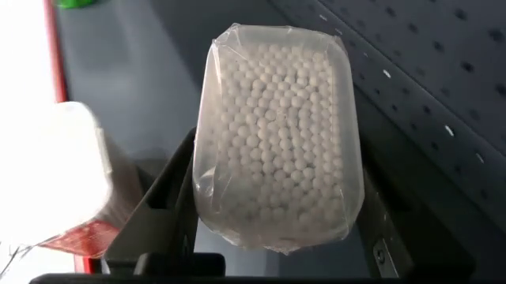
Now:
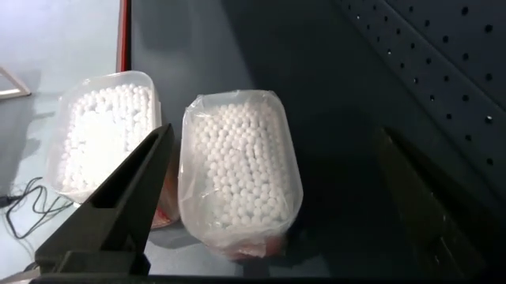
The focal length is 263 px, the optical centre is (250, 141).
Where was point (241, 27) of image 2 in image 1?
[179, 33]
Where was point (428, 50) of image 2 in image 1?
[349, 37]
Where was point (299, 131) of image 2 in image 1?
hidden
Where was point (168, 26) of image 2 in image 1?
[104, 42]
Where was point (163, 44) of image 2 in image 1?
[101, 62]
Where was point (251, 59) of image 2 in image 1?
[193, 65]
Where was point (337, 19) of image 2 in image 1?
[270, 13]
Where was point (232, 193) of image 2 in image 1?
moved
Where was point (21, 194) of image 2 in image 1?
out of view
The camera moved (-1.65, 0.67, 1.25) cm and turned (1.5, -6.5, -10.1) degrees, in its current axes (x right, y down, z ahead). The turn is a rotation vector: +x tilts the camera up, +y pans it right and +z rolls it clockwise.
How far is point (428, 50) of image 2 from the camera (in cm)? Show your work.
In image 1: (349, 37)
Lens distortion: small
Corrected for the turn = (349, 37) rotated by (-1.5, 6.5, 10.1) degrees = (401, 62)
Parallax in x = 401 - 428 = -27 px
Pixels from centre = 401 - 250 = 151 px
Depth = (focal length * move right - pixels from centre * move ahead) / parallax = (263 * (-1.65) - 151 * 1.25) / (-27) = (-433.95 - 188.75) / (-27) = -622.7 / (-27) = 23.1 cm
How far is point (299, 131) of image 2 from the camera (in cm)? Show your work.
In image 1: hidden, so can't triangulate
Depth ~ 25.3 cm
